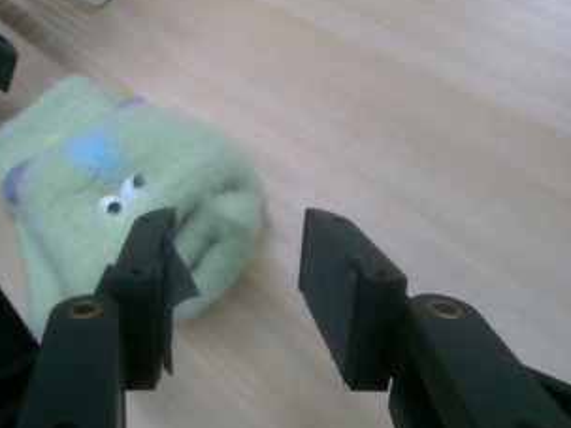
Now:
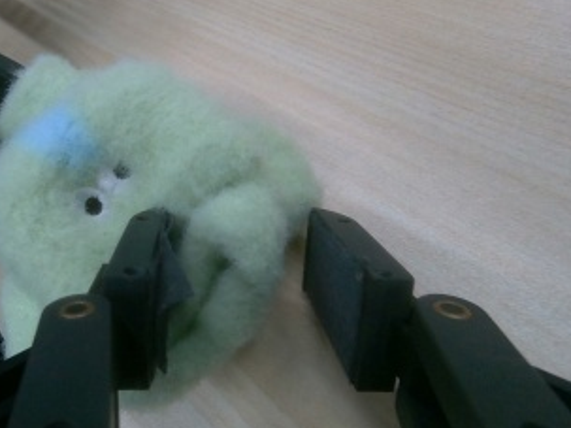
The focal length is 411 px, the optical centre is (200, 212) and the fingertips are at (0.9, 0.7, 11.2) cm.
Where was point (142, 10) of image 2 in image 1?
[132, 36]
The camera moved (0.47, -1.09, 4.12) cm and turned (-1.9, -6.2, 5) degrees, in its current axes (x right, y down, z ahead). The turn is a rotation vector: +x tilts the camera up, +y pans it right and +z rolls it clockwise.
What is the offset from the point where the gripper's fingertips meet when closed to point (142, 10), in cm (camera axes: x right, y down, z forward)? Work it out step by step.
In image 1: (132, 36)
Lens distortion: small
With the camera's turn undone = (132, 36) rotated by (1.9, 6.2, -5) degrees = (161, 27)
Parallax in x = 161 - 142 = 19 px
Pixels from centre = 161 - 200 = -39 px
Depth = (focal length · move right - pixels from centre · move ahead) / parallax = (411 · 0.47 - (-39) · 4.12) / 19 = (193.17 - (-160.68)) / 19 = 353.85 / 19 = 18.6 cm
Right of the camera = (x - centre x) · depth / focal length = (142 - 200) · 18.6 / 411 = -2.6 cm
Down from the camera = (y - centre y) · depth / focal length = (10 - 212) · 18.6 / 411 = -9.1 cm
From the fingertips = (right, down, depth) - fingertips = (-2.6, -9.1, 18.6) - (0.9, 0.7, 11.2) = (-3.5, -9.8, 7.4) cm
Between the fingers? no
